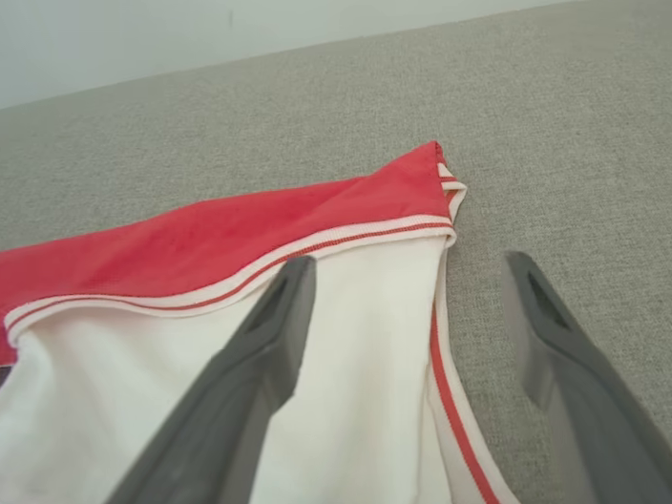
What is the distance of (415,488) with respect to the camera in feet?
0.44

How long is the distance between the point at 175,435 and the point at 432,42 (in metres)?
0.34

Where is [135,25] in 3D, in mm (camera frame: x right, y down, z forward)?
(-223, -257, 574)

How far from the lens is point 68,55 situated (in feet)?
2.00

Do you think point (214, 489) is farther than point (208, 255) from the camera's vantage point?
No

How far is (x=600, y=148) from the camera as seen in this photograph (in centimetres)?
20.8

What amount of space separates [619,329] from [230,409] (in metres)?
0.14

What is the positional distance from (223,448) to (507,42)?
332 mm

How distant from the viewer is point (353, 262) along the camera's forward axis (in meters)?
0.19

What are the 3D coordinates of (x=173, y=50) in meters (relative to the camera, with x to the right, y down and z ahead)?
(-0.186, -0.236, 0.587)

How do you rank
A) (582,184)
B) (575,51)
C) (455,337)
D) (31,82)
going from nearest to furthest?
(455,337)
(582,184)
(575,51)
(31,82)

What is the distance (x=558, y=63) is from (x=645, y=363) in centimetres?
21.2

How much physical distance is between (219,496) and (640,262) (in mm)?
167

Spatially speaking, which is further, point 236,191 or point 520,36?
point 520,36

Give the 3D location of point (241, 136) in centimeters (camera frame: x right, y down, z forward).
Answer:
(-5.4, -7.0, 29.6)

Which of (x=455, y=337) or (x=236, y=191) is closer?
(x=455, y=337)

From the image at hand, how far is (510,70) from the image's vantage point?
281 mm

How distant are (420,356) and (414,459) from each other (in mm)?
34

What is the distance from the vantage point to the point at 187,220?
0.23 meters

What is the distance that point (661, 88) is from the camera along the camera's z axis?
0.23 metres

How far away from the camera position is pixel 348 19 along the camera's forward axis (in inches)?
21.10

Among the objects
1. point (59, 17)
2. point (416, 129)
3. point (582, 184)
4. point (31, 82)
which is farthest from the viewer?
point (31, 82)

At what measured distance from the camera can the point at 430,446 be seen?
0.14 m
